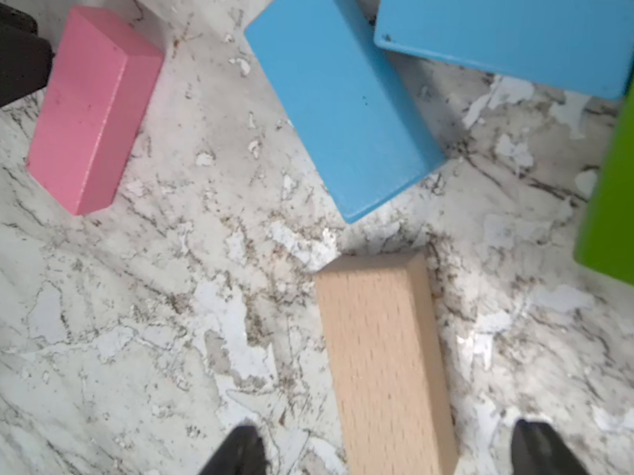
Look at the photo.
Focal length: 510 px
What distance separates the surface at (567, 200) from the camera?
About 12.1 centimetres.

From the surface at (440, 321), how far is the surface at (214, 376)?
About 8.9 centimetres.

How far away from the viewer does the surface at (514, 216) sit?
About 12.9 centimetres.

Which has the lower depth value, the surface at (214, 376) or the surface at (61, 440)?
The surface at (214, 376).

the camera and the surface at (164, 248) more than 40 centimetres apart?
No.

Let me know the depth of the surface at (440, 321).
About 14.7 centimetres.

